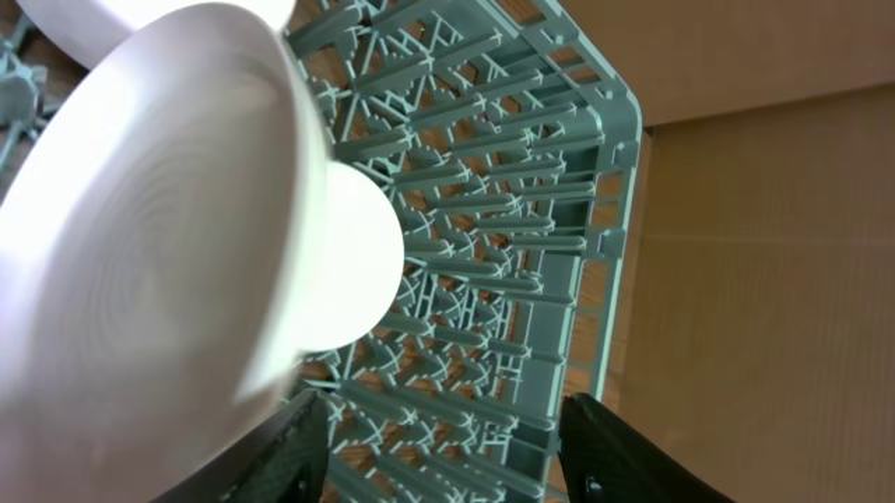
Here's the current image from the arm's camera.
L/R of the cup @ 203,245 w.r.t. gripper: left
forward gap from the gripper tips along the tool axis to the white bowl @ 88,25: 5in
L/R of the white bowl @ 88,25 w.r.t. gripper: left
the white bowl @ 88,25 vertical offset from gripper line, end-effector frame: 3in up
